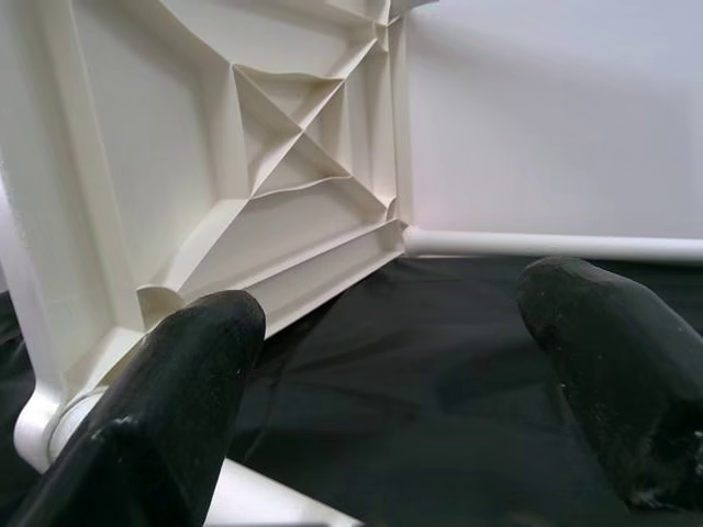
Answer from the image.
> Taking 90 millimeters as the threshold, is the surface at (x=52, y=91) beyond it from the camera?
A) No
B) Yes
B) Yes
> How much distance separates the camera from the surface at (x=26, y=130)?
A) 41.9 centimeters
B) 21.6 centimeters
B) 21.6 centimeters
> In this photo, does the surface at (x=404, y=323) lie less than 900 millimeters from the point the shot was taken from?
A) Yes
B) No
A) Yes
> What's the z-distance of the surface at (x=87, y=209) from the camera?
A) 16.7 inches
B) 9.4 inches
B) 9.4 inches
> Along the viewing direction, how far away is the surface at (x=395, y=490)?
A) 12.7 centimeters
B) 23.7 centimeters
B) 23.7 centimeters
